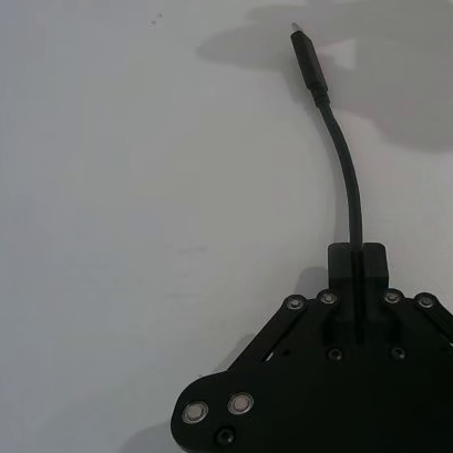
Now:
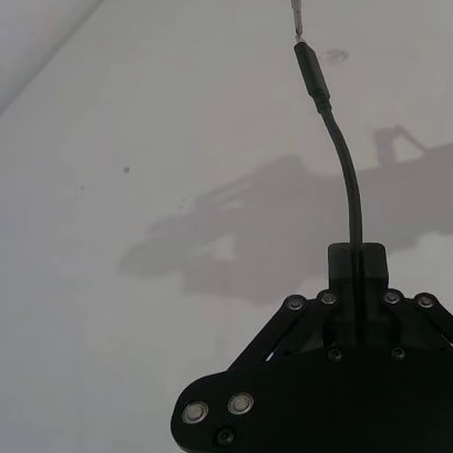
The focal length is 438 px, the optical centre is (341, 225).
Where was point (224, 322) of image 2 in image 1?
[210, 180]
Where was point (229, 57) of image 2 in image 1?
out of view
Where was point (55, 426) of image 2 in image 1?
out of view
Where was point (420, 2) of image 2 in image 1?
out of view
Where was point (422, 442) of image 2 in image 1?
on the gripper
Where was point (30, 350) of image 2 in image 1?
out of view
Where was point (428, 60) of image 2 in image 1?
out of view
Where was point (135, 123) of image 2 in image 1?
out of view
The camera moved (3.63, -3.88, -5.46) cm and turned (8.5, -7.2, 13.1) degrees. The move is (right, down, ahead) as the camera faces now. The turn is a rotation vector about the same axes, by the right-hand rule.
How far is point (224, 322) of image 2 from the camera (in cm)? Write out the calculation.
Match in image 1: (210, 180)
Lens distortion: small
With the camera's turn undone = (210, 180) rotated by (-8.5, 7.2, -13.1) degrees = (268, 269)
Disparity in y = 269 - 322 = -53 px
Pixels from centre = 269 - 225 = 44 px
Depth = (focal length × move down - pixels from centre × move ahead) / disparity = (438 × (-3.88) - 44 × (-5.46)) / (-53) = (-1699.44 - (-240.24)) / (-53) = -1459.2 / (-53) = 27.5 cm
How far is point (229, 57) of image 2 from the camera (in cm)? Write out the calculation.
Match in image 1: out of view, so can't triangulate
Depth by eye ≈ 38.7 cm
